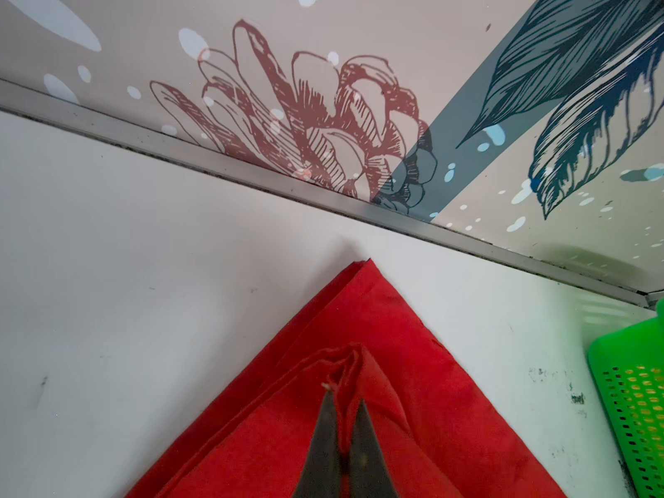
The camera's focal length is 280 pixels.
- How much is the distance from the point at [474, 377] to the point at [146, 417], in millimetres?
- approx 264 mm
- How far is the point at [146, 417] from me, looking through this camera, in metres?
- 0.162 m, roughly.
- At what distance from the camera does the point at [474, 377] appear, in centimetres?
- Looks like 26.7 cm.
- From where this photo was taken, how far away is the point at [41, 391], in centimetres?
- Maybe 14.9 cm.
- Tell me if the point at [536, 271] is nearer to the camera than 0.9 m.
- yes
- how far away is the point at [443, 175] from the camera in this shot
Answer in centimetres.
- I'd estimate 29.2 cm.
